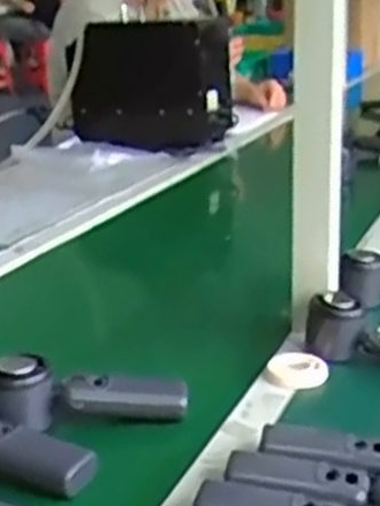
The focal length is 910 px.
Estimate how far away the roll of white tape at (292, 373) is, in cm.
86.3
